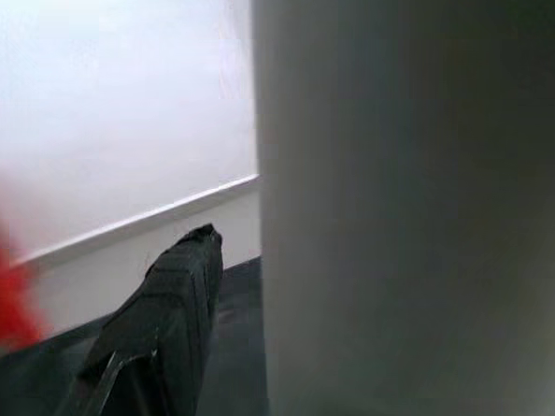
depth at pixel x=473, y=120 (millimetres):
48
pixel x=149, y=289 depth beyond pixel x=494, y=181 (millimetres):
23
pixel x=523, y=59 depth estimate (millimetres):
43
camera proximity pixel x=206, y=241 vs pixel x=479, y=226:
pixel x=479, y=226
